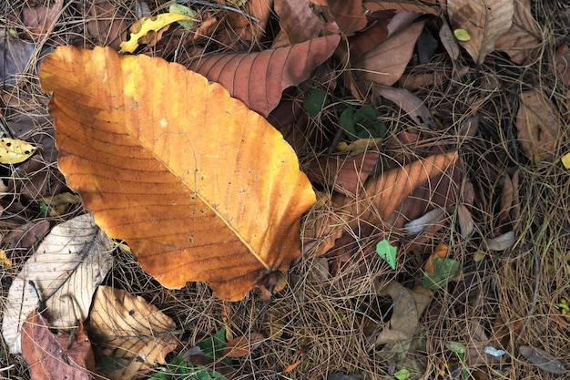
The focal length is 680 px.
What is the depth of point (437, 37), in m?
0.589
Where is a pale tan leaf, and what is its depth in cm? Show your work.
Pixel: (537, 126)
Edges: (532, 89), (543, 160)
Size in the image = sqrt((543 - 532)^2 + (160 - 89)^2) = 72 px
Physical size: about 6.3 cm
Depth = focal length * physical size / size in the image = 680 * 6.3 / 72 = 59.5 cm
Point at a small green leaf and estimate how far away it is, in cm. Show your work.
Pixel: (441, 273)
Edges: (424, 287), (455, 261)
Size in the image = sqrt((455 - 424)^2 + (287 - 261)^2) = 40 px
Physical size: about 3.4 cm
Depth = focal length * physical size / size in the image = 680 * 3.4 / 40 = 57.8 cm
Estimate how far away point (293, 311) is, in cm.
56.6
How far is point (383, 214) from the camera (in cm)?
55.7
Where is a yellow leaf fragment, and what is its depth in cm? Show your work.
Pixel: (149, 29)
Edges: (118, 51), (184, 15)
Size in the image = sqrt((184 - 118)^2 + (51 - 15)^2) = 75 px
Physical size: about 6.1 cm
Depth = focal length * physical size / size in the image = 680 * 6.1 / 75 = 55.3 cm
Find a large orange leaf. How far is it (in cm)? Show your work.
Pixel: (177, 169)
Edges: (48, 57), (289, 262)
Size in the image = sqrt((289 - 48)^2 + (262 - 57)^2) = 316 px
Physical size: about 23.5 cm
Depth = focal length * physical size / size in the image = 680 * 23.5 / 316 = 50.6 cm
